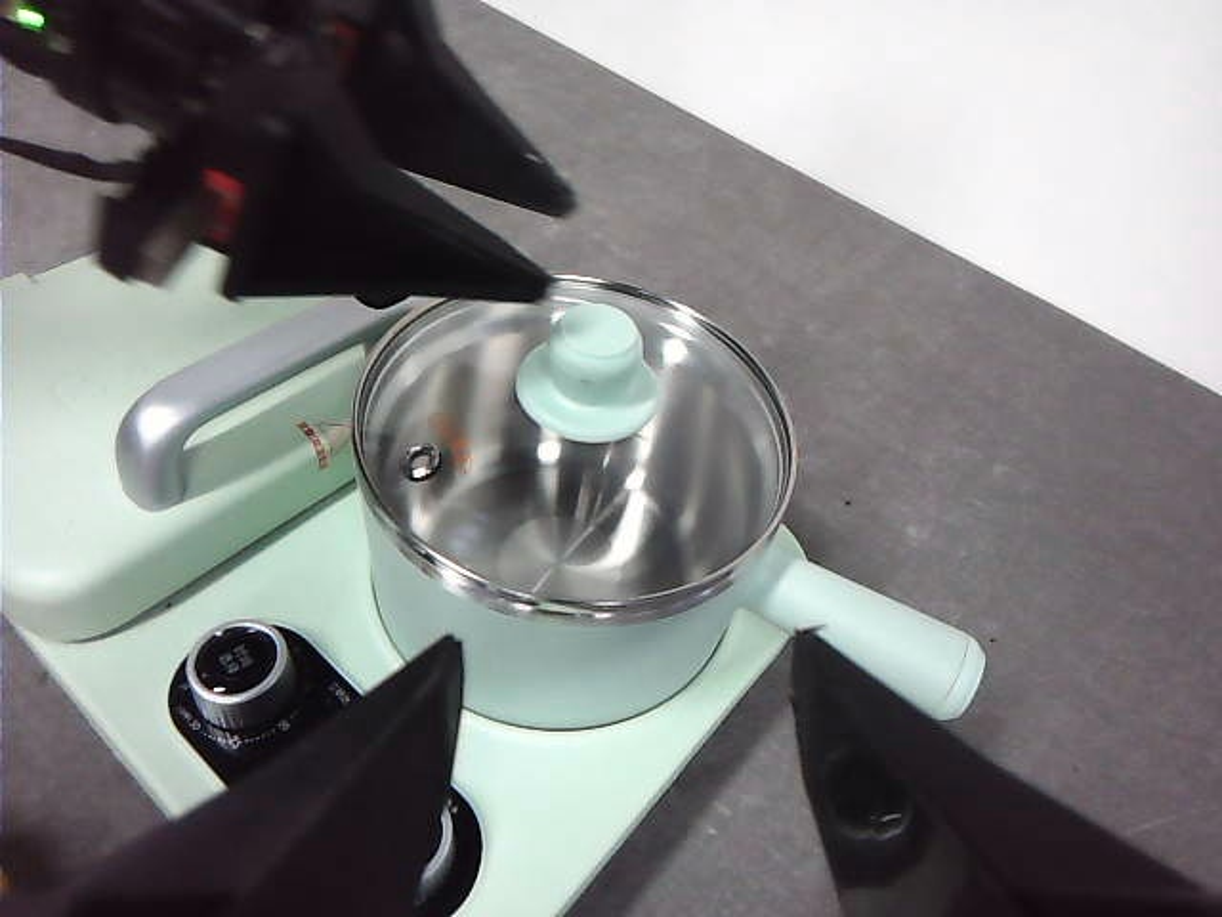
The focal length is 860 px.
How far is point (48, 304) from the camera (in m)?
0.384
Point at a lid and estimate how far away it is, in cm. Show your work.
Position in the image: (621, 402)
Opposite edges: (356, 449), (791, 449)
Size in pixels = 791 - 356 = 435 px
Actual size ≈ 15.2 cm
Depth = focal length × actual size / size in pixels = 860 × 15.2 / 435 = 30.1 cm
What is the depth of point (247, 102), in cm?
19.6
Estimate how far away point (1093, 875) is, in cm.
6.7
